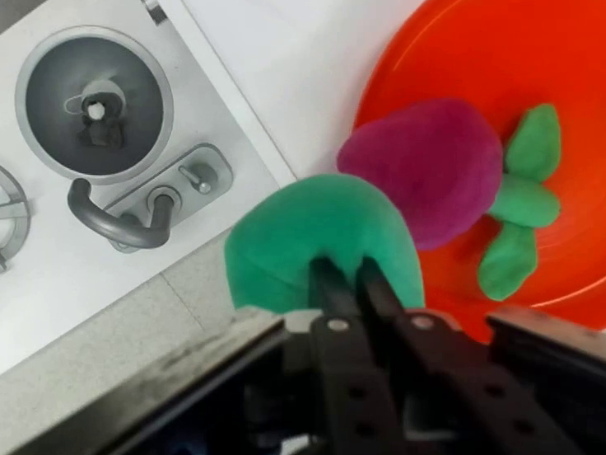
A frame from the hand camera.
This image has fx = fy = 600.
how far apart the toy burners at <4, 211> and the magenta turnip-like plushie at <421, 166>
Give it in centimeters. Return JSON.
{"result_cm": 51.1}
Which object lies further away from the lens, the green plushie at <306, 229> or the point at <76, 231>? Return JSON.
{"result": "point at <76, 231>"}
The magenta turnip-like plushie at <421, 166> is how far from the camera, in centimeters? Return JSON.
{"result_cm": 24.0}
